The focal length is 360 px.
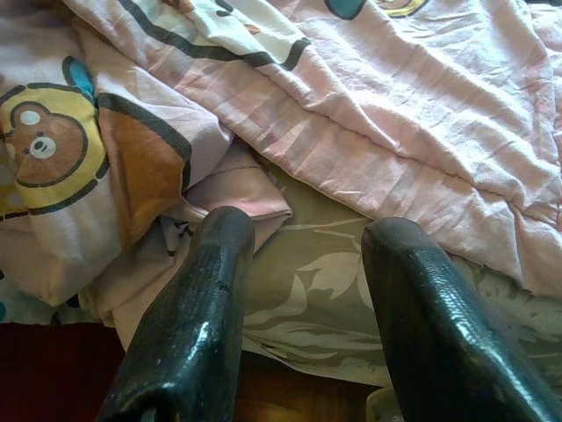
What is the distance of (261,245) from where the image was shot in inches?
10.61

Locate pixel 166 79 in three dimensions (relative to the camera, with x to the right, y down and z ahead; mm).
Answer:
(-76, -89, 237)

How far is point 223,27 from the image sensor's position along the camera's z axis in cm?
25.4

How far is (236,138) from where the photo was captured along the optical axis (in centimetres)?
25.5

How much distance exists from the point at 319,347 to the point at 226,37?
0.282 meters

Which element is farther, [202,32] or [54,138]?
[202,32]

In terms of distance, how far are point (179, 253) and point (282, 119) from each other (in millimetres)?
124

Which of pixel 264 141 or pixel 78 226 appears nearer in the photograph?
pixel 78 226

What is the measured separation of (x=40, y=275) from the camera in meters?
0.223

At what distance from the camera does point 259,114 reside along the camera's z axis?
9.94 inches

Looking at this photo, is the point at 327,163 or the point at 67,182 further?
the point at 327,163

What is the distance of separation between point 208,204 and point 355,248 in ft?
0.365

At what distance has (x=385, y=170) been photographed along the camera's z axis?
25.1cm

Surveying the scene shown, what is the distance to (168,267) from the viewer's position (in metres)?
0.260

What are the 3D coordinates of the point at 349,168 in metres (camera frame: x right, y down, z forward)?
(0.051, -0.031, 0.254)

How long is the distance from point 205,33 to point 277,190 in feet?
0.399

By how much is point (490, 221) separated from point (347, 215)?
0.095 m

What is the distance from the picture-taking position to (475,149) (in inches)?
9.94

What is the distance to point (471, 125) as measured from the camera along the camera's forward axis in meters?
0.264

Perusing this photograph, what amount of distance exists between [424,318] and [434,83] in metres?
0.278

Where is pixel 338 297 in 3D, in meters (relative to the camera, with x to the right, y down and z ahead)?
(0.045, 0.066, 0.267)
